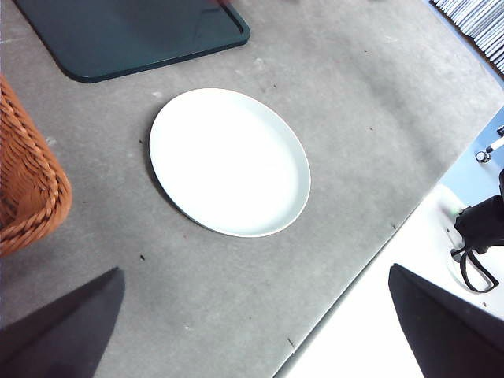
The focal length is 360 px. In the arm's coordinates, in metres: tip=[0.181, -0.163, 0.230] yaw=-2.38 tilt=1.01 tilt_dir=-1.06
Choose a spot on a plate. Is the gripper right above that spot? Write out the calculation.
Plate: pixel (230, 163)
Where the gripper would land: (161, 368)
Offset right in the image ≈ 0.042 m
Offset up in the image ≈ 0.208 m
Image right, in the arm's axes = (cos(yaw), sin(yaw)) = (cos(-2.38), sin(-2.38)) = (-0.724, -0.690)
Image up, in the arm's axes = (-sin(yaw), cos(yaw)) = (0.690, -0.724)
Move = offset right × image right + offset up × image up = 0.042 × (-0.724, -0.690) + 0.208 × (0.690, -0.724) = (0.113, -0.180) m
New position = tip + move = (0.181, -0.163) + (0.113, -0.180) = (0.294, -0.343) m
Length of the move = √(0.113² + (-0.180)²) = 0.213 m
Lined up (within 0.02 m)? 0.213 ≥ 0.02, so no
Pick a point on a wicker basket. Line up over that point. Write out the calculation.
Wicker basket: pixel (35, 190)
Where the gripper would land: (161, 368)
Offset right in the image ≈ -0.116 m
Offset up in the image ≈ 0.102 m
Image right, in the arm's axes = (cos(yaw), sin(yaw)) = (cos(-2.38), sin(-2.38)) = (-0.724, -0.690)
Image up, in the arm's axes = (-sin(yaw), cos(yaw)) = (0.690, -0.724)
Move = offset right × image right + offset up × image up = -0.116 × (-0.724, -0.690) + 0.102 × (0.690, -0.724) = (0.154, 0.006) m
New position = tip + move = (0.181, -0.163) + (0.154, 0.006) = (0.335, -0.157) m
Length of the move = √(0.154² + 0.006²) = 0.154 m
Lined up already (within 0.02 m)? 0.154 ≥ 0.02, so no
